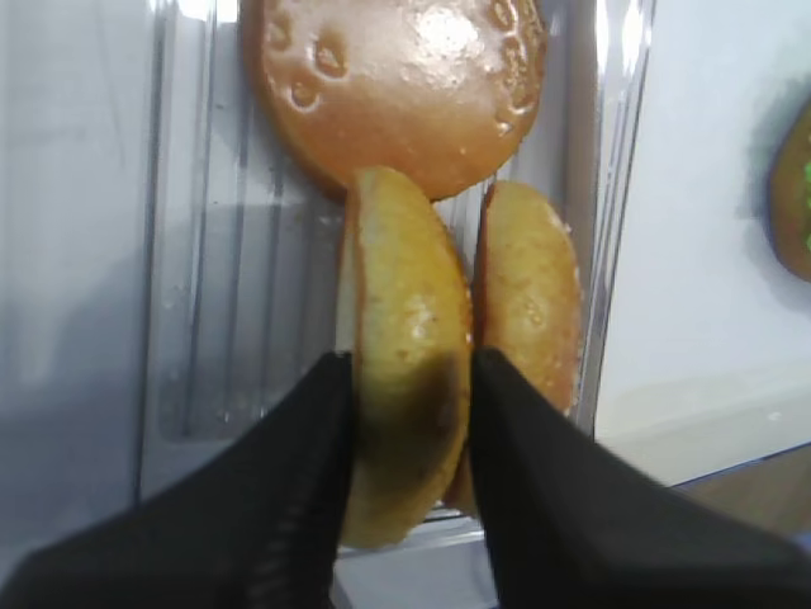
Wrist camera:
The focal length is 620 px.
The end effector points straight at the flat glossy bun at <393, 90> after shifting 0.4 cm left and 5.5 cm up.
